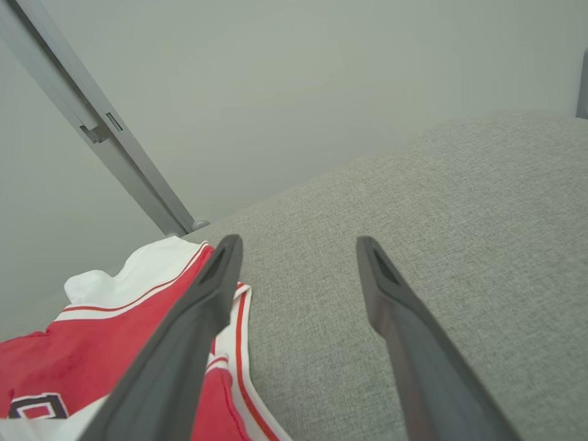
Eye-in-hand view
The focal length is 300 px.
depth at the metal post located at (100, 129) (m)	0.532
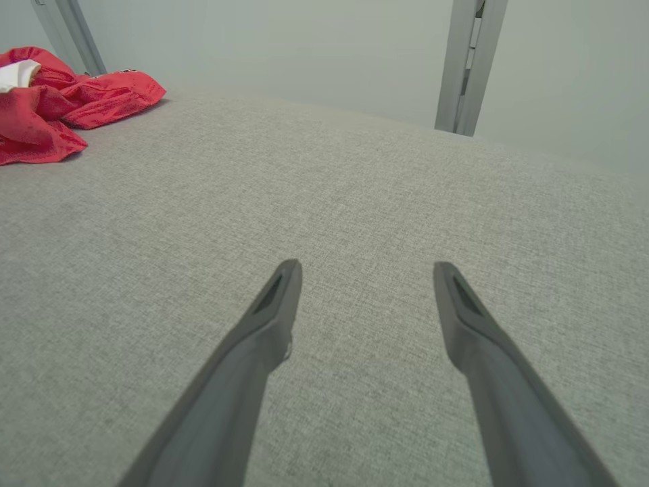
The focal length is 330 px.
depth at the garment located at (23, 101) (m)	0.296
